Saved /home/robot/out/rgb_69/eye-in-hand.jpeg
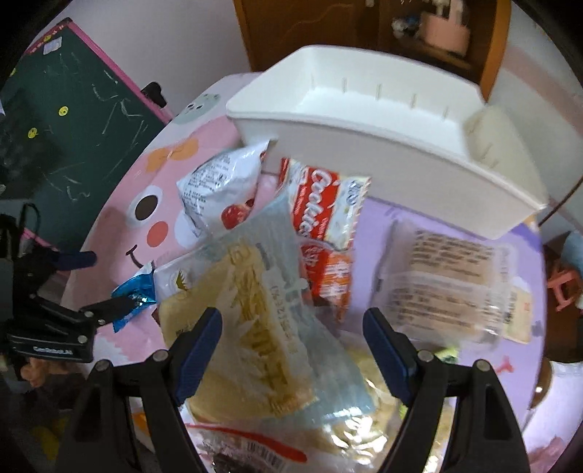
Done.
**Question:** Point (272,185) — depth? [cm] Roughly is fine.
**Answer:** 23 cm

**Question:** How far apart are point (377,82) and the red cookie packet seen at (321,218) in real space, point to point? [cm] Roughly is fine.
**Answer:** 28 cm

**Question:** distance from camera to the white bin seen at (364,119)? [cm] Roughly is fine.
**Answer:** 27 cm

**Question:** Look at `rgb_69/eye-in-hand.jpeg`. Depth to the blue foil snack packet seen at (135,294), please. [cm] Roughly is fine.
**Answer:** 18 cm

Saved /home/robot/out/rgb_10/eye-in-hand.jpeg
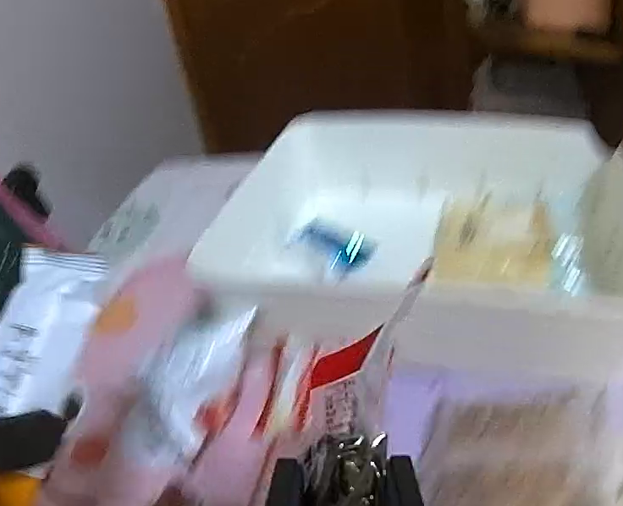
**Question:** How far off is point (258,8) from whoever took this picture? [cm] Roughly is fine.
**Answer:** 148 cm

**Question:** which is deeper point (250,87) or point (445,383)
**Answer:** point (250,87)

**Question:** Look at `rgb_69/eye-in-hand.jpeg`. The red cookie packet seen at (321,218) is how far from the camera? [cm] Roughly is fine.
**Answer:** 18 cm

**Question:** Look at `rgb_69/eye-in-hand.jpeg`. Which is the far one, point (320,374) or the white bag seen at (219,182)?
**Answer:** the white bag seen at (219,182)

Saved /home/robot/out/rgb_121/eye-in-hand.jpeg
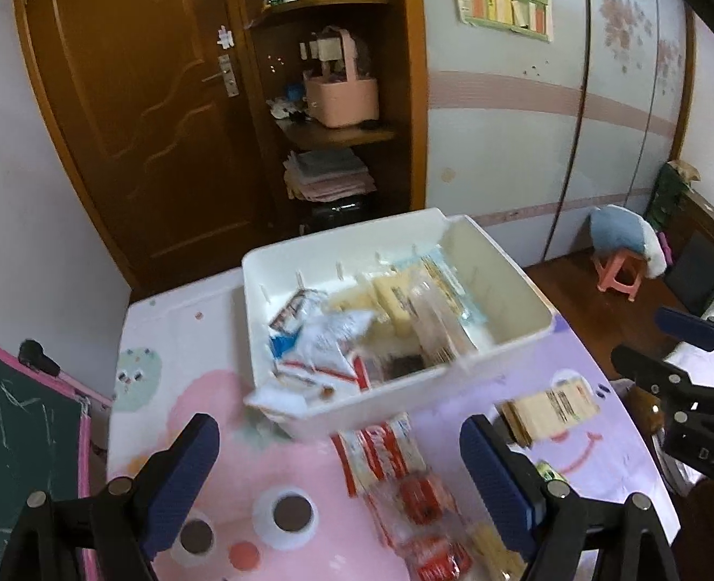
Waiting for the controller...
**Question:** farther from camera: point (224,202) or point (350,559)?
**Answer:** point (224,202)

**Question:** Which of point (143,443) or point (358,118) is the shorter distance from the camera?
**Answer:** point (143,443)

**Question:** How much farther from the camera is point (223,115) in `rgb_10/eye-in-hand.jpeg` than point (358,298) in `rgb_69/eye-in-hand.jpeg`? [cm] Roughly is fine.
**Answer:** 158 cm

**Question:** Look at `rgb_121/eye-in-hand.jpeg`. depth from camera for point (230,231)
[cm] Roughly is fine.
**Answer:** 152 cm

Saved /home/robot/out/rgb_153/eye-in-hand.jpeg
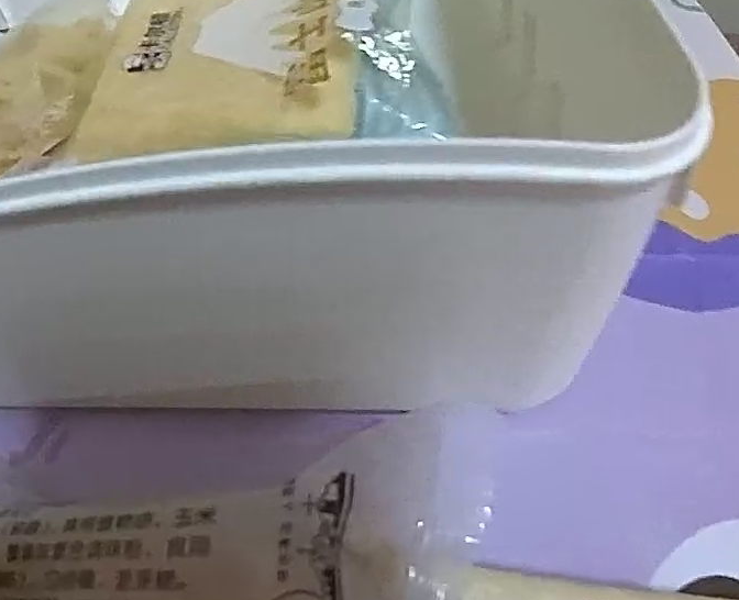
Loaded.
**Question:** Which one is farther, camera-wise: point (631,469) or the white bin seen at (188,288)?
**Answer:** point (631,469)

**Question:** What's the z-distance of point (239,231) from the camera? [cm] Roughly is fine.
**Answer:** 10 cm

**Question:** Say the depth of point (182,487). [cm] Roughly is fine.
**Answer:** 15 cm

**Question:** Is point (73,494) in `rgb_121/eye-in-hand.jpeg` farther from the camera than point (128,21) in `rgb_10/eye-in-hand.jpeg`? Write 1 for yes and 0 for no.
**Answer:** 0

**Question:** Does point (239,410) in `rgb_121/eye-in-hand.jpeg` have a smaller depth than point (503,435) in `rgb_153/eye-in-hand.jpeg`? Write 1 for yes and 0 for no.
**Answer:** 0

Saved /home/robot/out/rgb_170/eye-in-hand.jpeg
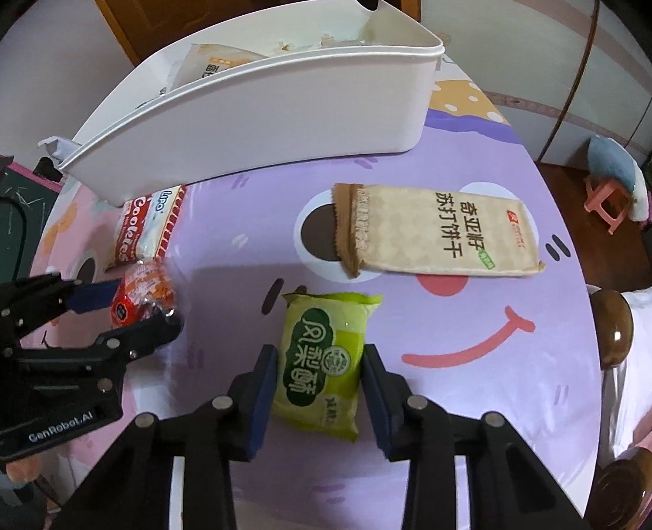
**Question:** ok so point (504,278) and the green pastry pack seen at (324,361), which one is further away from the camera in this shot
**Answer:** point (504,278)

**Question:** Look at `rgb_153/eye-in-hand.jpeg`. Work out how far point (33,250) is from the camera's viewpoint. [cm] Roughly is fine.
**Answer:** 10 cm

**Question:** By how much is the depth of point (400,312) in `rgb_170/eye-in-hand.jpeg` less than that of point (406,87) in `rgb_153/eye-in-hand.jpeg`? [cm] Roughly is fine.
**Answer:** 7 cm

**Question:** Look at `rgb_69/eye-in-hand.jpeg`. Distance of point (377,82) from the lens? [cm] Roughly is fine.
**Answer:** 26 cm

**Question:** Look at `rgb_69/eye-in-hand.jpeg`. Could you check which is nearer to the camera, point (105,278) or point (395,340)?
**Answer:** point (395,340)

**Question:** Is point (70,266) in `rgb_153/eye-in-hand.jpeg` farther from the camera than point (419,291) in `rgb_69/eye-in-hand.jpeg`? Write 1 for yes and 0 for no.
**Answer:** 0

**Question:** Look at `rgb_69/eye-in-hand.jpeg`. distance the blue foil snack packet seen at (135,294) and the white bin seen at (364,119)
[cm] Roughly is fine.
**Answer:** 36 cm

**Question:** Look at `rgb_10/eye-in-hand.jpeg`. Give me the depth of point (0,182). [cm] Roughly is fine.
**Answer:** 71 cm

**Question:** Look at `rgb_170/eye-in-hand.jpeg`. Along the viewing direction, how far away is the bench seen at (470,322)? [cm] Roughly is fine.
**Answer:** 13 cm

